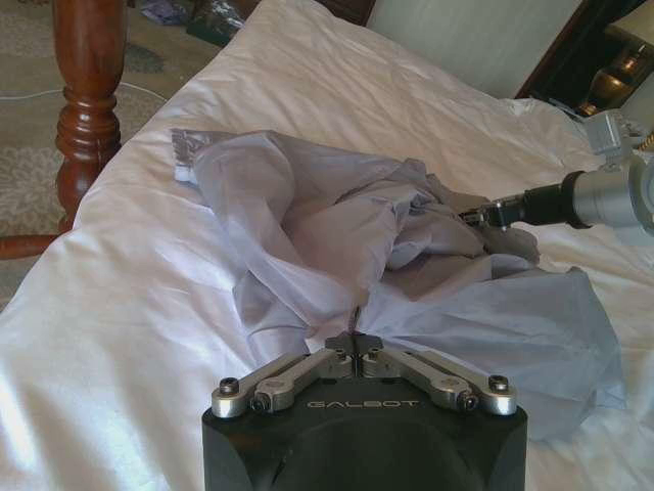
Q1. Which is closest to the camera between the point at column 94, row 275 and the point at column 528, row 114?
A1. The point at column 94, row 275

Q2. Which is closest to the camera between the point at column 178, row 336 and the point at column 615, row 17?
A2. The point at column 178, row 336

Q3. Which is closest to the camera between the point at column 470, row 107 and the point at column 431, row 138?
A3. The point at column 431, row 138

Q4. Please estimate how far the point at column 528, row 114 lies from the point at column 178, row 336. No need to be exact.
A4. Approx. 1809 millimetres

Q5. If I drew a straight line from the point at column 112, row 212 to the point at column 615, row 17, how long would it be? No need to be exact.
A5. Approx. 3950 millimetres

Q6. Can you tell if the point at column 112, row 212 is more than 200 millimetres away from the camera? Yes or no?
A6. Yes

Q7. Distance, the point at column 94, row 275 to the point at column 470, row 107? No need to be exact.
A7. Approx. 1300 millimetres

